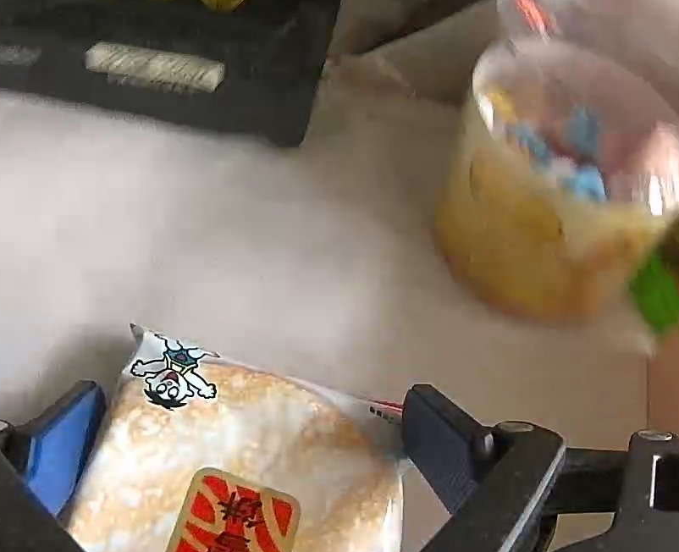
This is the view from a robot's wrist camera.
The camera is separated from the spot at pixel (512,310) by 20.7 cm.
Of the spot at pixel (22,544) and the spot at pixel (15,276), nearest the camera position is the spot at pixel (22,544).
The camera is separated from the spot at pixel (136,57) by 20.5 cm.
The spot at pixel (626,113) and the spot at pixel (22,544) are 17.7 cm apart.
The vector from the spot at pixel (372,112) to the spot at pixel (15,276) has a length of 15.4 cm.
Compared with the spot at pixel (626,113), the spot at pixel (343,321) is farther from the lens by 2.7 cm.
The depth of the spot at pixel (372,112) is 25.5 cm.
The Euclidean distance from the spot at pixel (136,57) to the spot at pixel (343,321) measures 11.6 cm.
